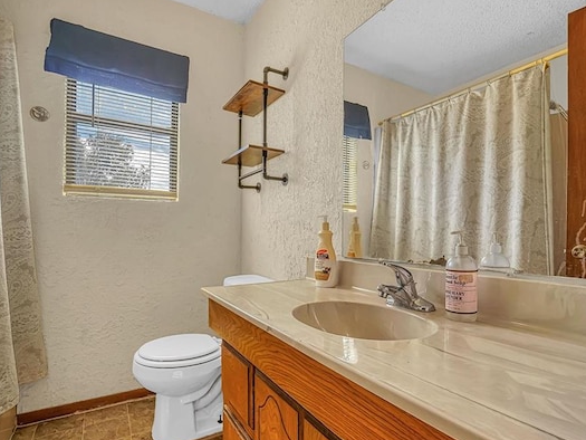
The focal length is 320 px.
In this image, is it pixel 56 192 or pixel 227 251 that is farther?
pixel 227 251

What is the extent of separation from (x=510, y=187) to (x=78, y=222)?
2.05m

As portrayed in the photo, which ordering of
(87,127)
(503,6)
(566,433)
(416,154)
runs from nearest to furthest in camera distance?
1. (566,433)
2. (503,6)
3. (416,154)
4. (87,127)

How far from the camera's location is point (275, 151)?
5.71 feet

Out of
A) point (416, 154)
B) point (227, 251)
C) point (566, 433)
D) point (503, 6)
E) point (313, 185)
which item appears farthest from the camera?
point (227, 251)

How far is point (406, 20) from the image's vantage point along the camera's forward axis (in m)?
1.09

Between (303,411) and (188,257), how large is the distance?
159cm

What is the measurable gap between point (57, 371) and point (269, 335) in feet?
5.38

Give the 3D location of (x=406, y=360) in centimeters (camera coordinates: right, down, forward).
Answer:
(20, 24, 54)

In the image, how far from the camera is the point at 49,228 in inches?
69.6

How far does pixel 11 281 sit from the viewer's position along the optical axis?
1.63 meters

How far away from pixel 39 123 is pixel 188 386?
157 centimetres

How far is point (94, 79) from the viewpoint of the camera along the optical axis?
1.85 metres

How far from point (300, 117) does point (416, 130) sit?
0.71 m

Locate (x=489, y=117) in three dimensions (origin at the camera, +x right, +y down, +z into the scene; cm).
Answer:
(55, -28, 87)

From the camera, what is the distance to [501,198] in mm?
830

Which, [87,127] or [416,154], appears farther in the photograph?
[87,127]

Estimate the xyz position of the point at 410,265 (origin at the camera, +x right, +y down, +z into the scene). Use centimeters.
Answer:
(39, 15, 103)

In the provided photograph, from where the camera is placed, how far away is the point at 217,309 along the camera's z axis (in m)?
1.17

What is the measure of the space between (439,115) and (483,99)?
0.13m

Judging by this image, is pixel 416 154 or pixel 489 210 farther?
pixel 416 154

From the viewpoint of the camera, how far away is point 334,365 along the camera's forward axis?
0.54 metres

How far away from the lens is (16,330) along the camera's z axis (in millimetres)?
1637
